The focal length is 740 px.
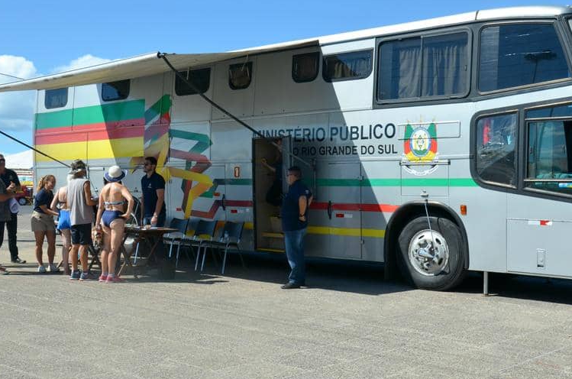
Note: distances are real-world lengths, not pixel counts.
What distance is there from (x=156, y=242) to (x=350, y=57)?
4237mm

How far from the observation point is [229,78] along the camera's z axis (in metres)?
13.0

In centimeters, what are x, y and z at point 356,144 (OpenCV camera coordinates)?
(106, -69, 1113)

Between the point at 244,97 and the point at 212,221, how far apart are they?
7.43 ft

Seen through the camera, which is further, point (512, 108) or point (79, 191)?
point (79, 191)

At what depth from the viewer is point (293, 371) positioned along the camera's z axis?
6004mm

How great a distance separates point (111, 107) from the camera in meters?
15.1

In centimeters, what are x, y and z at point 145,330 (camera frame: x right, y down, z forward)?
(-146, 146, 763)

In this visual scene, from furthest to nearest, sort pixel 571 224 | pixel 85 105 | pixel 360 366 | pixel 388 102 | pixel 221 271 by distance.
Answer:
1. pixel 85 105
2. pixel 221 271
3. pixel 388 102
4. pixel 571 224
5. pixel 360 366

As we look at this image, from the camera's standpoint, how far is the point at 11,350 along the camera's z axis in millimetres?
6651

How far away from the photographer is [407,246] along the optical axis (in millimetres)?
10682

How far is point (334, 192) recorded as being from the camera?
37.6ft

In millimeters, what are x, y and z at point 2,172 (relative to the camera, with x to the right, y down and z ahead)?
(-4844, -293, 12594)

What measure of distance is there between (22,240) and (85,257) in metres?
8.46

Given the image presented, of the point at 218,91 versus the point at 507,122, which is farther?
the point at 218,91

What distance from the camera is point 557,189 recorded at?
358 inches

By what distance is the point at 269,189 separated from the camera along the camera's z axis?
1261 centimetres

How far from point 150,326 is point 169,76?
281 inches

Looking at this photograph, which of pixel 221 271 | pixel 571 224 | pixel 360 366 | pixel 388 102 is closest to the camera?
pixel 360 366

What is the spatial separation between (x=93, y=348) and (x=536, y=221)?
562 centimetres

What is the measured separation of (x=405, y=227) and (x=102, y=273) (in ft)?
15.5

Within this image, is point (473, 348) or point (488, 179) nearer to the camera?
point (473, 348)

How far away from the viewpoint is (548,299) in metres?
10.0
